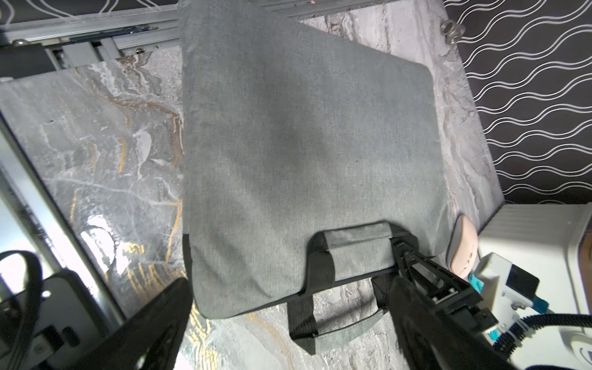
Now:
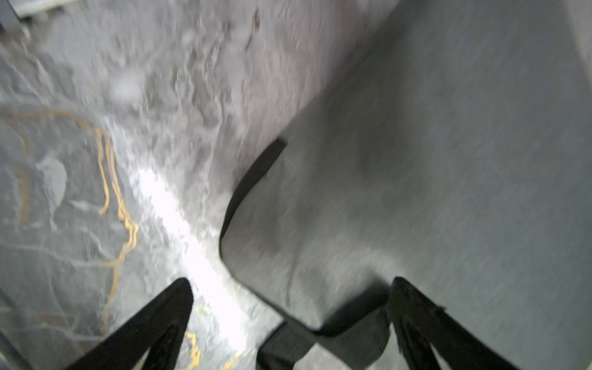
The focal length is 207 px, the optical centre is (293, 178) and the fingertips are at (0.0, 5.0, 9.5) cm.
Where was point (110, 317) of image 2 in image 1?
[172, 244]
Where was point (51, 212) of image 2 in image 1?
[138, 166]
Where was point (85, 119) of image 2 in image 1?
[166, 108]
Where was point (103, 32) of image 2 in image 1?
[179, 60]
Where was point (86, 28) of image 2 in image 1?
[170, 58]
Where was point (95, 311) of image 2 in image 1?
[162, 240]
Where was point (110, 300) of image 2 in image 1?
[174, 230]
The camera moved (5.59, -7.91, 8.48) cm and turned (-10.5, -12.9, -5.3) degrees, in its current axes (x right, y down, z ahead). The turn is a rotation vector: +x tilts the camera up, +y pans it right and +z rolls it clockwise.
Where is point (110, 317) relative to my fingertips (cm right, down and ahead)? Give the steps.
In image 1: (172, 244)
Lens distortion: small
Corrected for the turn = (172, 244) rotated by (10.5, 12.9, 5.3) degrees = (228, 192)
Shift in y = 192 - 317 = -125 px
Pixels from centre = 192 - 178 = 14 px
Depth = (focal length * move down - pixels from centre * move ahead) / shift = (207 * (-7.91) - 14 * 8.48) / (-125) = (-1637.37 - 118.72) / (-125) = -1756.09 / (-125) = 14.0 cm
Right of the camera ≈ -12.4 cm
Down from the camera ≈ 8.8 cm
From the fingertips = (right, down, depth) - fingertips = (-12.4, 8.8, 14.0) - (0.0, 5.0, 9.5) = (-12.4, 3.8, 4.5) cm
Is that point where the fingertips would close? no
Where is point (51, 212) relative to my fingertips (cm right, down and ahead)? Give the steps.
In image 1: (138, 166)
Lens distortion: small
Corrected for the turn = (138, 166) rotated by (10.5, 12.9, 5.3) degrees = (201, 120)
Shift in x = 201 - 51 = 150 px
Pixels from centre = 201 - 293 = -92 px
Depth = (focal length * move right - pixels from centre * move ahead) / shift = (207 * 5.59 - (-92) * 8.48) / 150 = (1157.13 - (-780.16)) / 150 = 1937.29 / 150 = 12.9 cm
Right of the camera = (x - centre x) * depth / focal length = (51 - 293) * 12.9 / 207 = -15.1 cm
Down from the camera = (y - centre y) * depth / focal length = (212 - 178) * 12.9 / 207 = 2.1 cm
From the fingertips = (right, down, depth) - fingertips = (-15.1, 2.1, 12.9) - (0.0, 5.0, 9.5) = (-15.1, -2.9, 3.4) cm
Is that point where the fingertips would close? no
